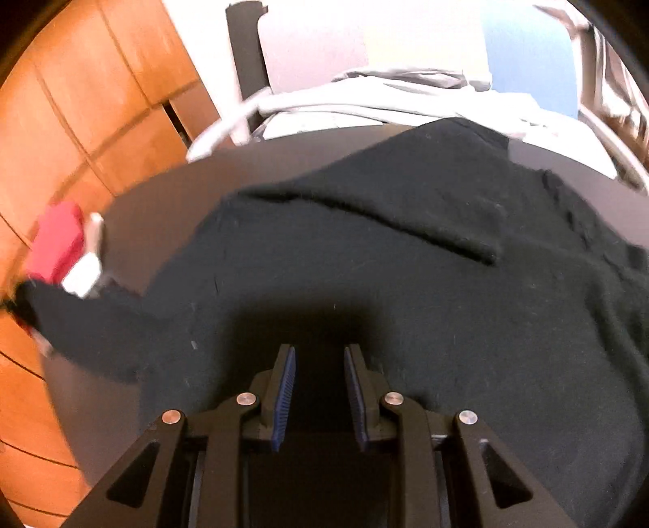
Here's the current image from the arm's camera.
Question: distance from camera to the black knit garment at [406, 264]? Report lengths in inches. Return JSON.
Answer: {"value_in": 6.4}

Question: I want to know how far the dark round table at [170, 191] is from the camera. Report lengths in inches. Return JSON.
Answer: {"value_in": 14.5}

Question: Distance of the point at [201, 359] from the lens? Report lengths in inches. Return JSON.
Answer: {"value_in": 6.3}

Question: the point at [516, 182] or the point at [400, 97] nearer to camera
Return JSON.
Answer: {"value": "point at [516, 182]"}

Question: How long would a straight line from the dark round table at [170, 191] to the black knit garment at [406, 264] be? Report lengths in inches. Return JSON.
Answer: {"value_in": 16.2}

